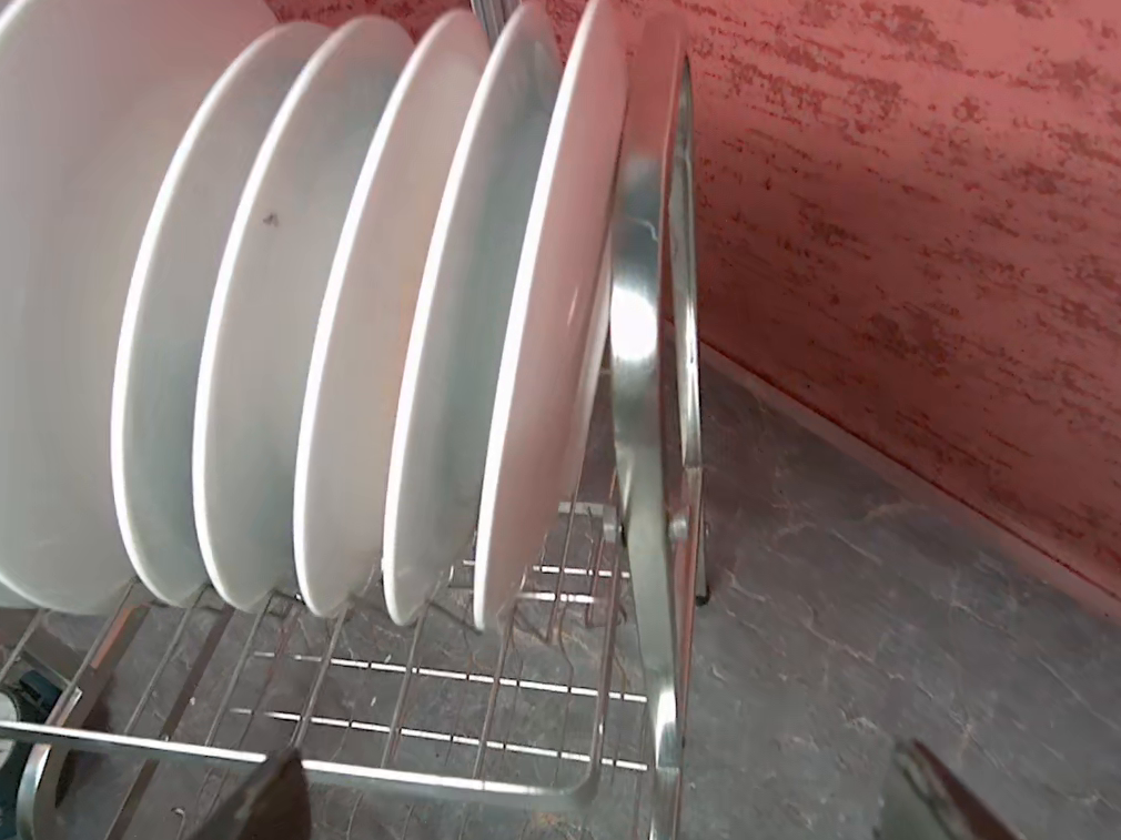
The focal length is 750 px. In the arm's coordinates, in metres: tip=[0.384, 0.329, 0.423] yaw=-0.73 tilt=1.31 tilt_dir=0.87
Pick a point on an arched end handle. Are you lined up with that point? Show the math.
Arched end handle: pixel (647, 321)
Where the gripper would land if lowered vertically: below the picture
Offset right in the picture ~ 0.016 m
Offset up in the picture ~ 0.099 m
Picture right, in the arm's axes = (cos(yaw), sin(yaw)) = (cos(-0.73), sin(-0.73)) = (0.745, -0.667)
Picture up, in the arm's axes = (-sin(yaw), cos(yaw)) = (0.667, 0.745)
Move = offset right * picture right + offset up * picture up = 0.016 * (0.745, -0.667) + 0.099 * (0.667, 0.745) = (0.078, 0.063) m
Goal = tip + move = (0.384, 0.329) + (0.078, 0.063) = (0.462, 0.392) m
Length of the move = sqrt(0.078**2 + 0.063**2) = 0.100 m
Lined up (within 0.02 m)? 0.100 >= 0.02, so no
